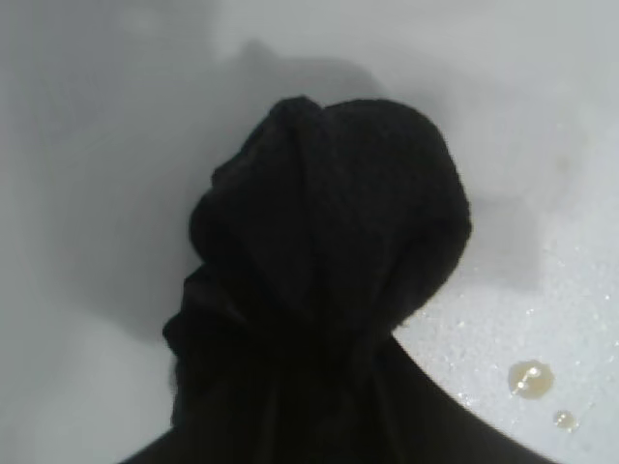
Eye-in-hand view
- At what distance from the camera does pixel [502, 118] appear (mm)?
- 138 millimetres, roughly.
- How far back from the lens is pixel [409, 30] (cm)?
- Estimated at 13 centimetres.
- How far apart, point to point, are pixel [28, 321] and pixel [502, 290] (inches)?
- It comes to 5 inches.
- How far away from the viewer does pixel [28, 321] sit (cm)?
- Maybe 15 centimetres.
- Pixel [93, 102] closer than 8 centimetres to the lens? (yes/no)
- no
